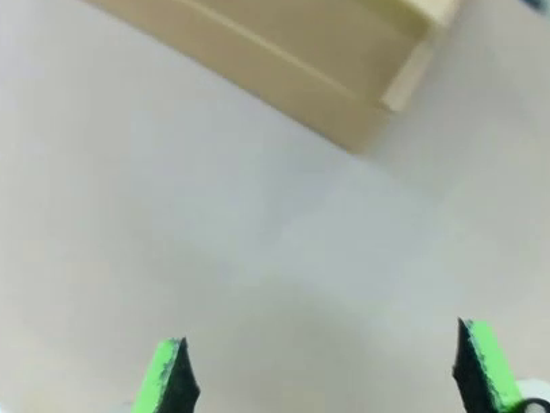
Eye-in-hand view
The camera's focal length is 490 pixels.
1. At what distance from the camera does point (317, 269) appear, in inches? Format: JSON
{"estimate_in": 15.2}
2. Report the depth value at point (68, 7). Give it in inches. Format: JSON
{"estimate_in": 16.2}
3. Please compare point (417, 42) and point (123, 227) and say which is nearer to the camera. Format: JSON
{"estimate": "point (417, 42)"}
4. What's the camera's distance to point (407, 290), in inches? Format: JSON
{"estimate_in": 15.1}
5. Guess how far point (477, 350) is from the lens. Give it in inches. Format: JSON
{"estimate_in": 5.0}
